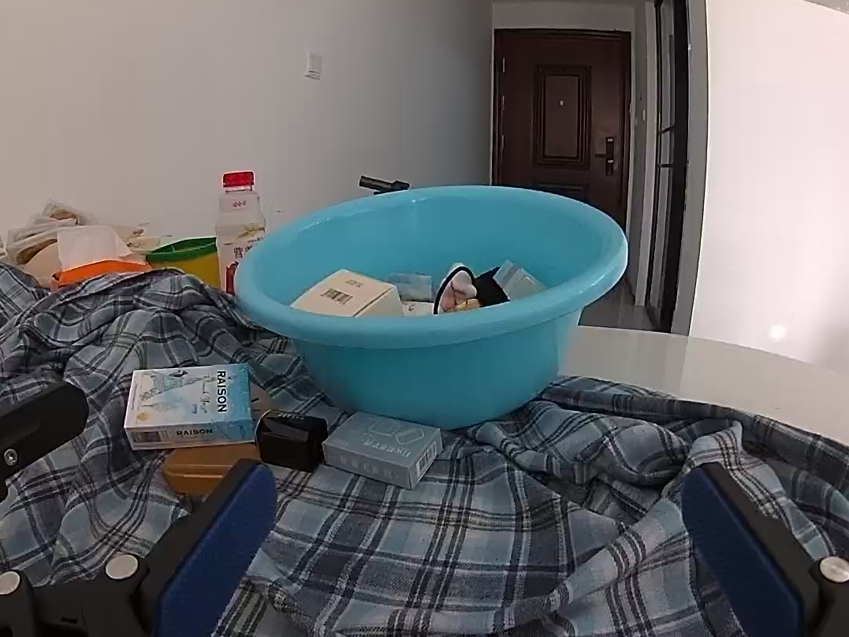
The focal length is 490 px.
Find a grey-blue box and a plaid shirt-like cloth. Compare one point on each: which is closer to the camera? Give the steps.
Grey-blue box: at (392, 451), depth: about 28.6 cm
Plaid shirt-like cloth: at (506, 636), depth: about 17.3 cm
Depths: 17.3 < 28.6
Answer: plaid shirt-like cloth
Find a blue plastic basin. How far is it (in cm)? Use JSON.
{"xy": [462, 369], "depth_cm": 29.3}
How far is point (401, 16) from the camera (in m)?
1.91
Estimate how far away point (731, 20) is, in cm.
120.4
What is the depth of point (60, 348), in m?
0.32
